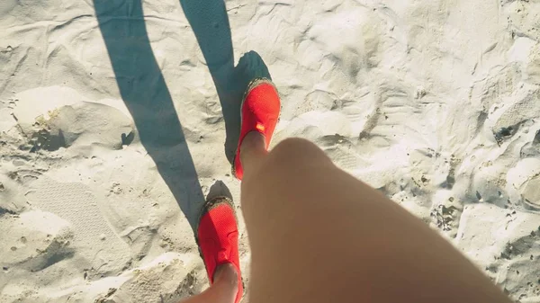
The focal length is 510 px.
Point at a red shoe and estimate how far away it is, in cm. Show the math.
Position in the image: (257, 116)
Endpoints: (238, 178), (268, 79)
Span in the image = sqrt((268 - 238)^2 + (178 - 79)^2) = 103 px
Actual span: about 25.0 cm
Depth = focal length * actual span / span in the image = 510 * 25.0 / 103 = 123.8 cm
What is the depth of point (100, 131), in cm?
115.0
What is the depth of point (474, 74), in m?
1.31
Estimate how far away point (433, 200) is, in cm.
128.7
